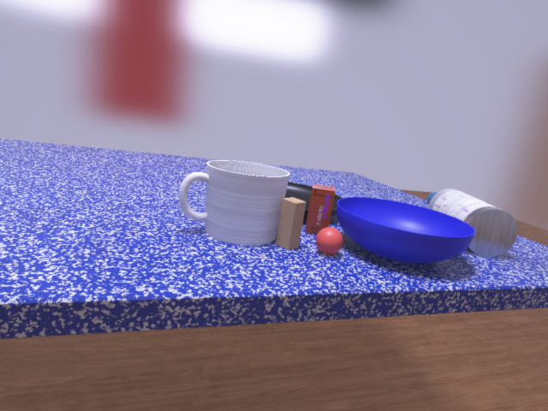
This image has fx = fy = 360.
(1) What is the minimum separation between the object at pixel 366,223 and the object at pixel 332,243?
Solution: 1.2 centimetres
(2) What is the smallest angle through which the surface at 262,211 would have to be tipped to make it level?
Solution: 86 deg
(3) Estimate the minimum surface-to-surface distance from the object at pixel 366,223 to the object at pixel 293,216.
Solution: 4.9 centimetres
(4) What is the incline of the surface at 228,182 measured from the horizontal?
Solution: 86 deg
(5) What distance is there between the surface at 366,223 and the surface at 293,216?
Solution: 7.9 centimetres
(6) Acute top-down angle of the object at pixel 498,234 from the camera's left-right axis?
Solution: 86 deg
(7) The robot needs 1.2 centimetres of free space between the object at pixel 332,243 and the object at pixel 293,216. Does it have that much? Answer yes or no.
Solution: yes
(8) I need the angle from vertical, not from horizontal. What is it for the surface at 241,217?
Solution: 4 deg
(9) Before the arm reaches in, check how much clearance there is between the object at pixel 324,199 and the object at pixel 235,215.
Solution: 4.0 centimetres
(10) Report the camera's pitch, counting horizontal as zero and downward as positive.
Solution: 14 deg
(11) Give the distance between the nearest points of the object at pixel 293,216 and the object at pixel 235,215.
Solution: 0.4 centimetres
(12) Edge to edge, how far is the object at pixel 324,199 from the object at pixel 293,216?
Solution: 5.4 centimetres
